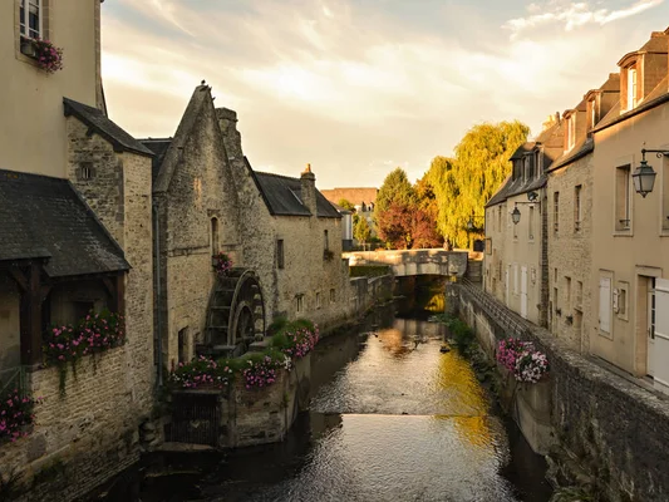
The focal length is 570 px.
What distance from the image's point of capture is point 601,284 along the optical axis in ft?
37.1

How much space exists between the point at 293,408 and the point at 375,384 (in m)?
4.65

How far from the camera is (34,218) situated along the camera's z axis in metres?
9.54

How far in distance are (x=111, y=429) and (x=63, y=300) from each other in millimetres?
2575

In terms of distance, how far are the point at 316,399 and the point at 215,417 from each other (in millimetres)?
4563

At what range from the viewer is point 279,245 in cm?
2223

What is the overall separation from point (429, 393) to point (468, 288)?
1478 cm

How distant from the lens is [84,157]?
36.5 feet

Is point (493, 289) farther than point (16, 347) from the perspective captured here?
Yes

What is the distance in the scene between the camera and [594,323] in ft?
38.7

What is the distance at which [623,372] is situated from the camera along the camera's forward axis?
10.2 metres

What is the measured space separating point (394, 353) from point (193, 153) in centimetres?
1224

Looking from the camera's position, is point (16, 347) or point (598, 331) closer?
point (16, 347)

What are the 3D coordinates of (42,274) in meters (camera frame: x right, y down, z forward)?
(-4.55, 0.36, 8.96)

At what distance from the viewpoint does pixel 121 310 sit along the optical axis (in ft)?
35.6

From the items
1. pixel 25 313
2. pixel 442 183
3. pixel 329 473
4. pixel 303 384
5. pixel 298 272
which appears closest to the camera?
pixel 25 313

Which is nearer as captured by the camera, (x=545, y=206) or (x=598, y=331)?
(x=598, y=331)

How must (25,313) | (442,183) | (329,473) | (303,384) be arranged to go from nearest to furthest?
(25,313), (329,473), (303,384), (442,183)

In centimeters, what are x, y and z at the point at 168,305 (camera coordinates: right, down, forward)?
(-369, 122, 1278)

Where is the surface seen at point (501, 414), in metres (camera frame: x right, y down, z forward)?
(4.24, 4.16, 14.45)

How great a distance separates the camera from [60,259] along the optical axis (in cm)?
949

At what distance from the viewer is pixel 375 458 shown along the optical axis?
1179cm

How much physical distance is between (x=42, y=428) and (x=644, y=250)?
10052 mm
